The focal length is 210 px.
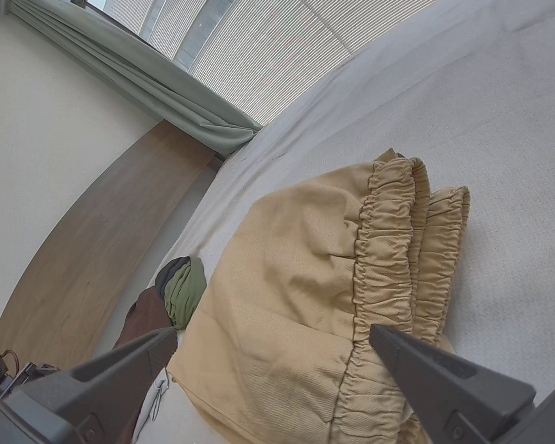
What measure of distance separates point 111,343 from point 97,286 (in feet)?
0.767

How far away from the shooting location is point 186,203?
3.416 feet

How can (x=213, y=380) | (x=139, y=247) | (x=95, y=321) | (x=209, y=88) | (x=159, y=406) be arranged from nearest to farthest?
1. (x=213, y=380)
2. (x=159, y=406)
3. (x=95, y=321)
4. (x=139, y=247)
5. (x=209, y=88)

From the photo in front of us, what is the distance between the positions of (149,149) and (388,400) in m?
1.270

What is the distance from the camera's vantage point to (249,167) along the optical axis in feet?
2.041

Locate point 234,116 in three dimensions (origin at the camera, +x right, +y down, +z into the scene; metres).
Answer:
(-0.227, -0.569, 1.049)

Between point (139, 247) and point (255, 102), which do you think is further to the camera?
point (255, 102)

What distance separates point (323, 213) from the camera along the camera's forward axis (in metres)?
0.141

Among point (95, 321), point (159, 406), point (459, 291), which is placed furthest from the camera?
point (95, 321)

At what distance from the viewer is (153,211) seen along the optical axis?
90.8 cm

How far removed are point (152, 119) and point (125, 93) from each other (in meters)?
0.252

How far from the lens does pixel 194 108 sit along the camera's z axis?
3.283ft

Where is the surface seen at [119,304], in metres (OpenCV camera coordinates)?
(-0.633, 0.331, 0.682)

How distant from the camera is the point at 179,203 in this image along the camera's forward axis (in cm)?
101.2

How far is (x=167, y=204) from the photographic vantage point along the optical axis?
0.965 m

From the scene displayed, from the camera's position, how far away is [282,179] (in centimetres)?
36.9

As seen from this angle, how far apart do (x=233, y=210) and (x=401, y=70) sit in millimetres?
439

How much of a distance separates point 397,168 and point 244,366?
0.464ft

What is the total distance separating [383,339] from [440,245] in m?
0.052

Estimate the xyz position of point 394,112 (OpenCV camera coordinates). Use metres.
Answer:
(0.147, -0.137, 0.228)

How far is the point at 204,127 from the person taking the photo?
1.041 meters

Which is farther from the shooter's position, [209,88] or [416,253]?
[209,88]

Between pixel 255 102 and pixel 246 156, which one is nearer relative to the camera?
pixel 246 156
